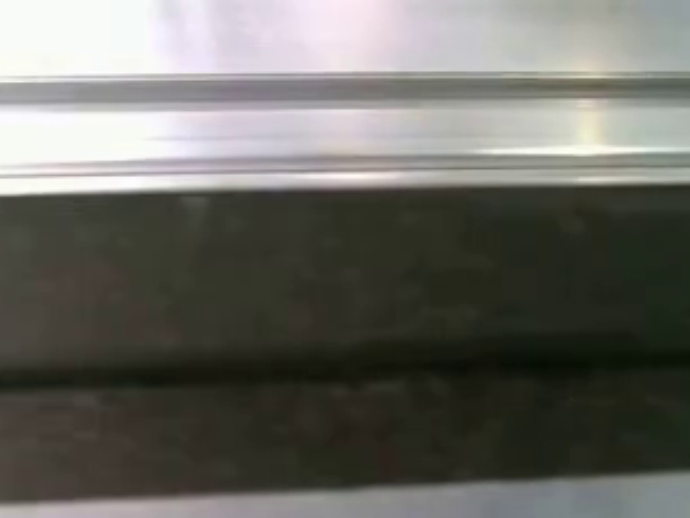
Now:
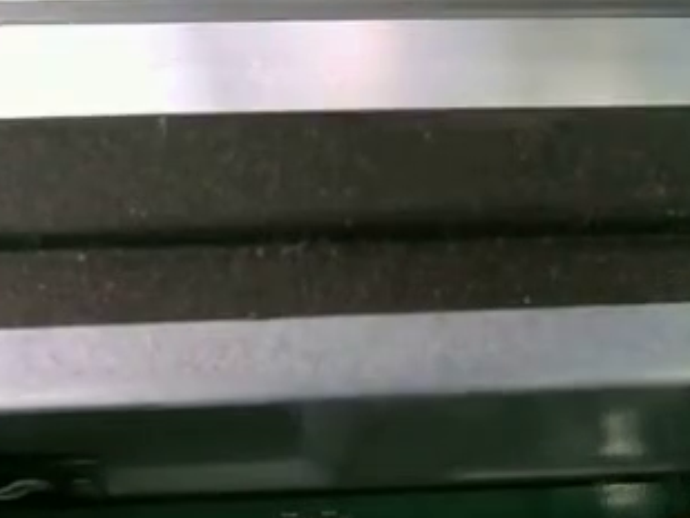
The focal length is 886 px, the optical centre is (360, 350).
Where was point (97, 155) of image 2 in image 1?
[104, 254]
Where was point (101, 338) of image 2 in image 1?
out of view
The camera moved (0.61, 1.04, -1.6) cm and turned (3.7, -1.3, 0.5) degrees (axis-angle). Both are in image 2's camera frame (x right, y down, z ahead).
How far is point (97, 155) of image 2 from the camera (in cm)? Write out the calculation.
Match in image 1: (104, 254)
Lens distortion: small
With the camera's turn undone = (104, 254) rotated by (-3.7, 1.3, -0.5) degrees = (126, 314)
Disparity in y = 314 − 155 = 159 px
Pixels from centre = 314 − 350 = -36 px
Depth = (focal length × move down − pixels from centre × move ahead) / disparity = (886 × 1.04 − (-36) × (-1.6)) / 159 = (921.44 − 57.6) / 159 = 863.84 / 159 = 5.4 cm
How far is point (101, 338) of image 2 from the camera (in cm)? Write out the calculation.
Match in image 1: out of view, so can't triangulate
Depth ≈ 5.3 cm
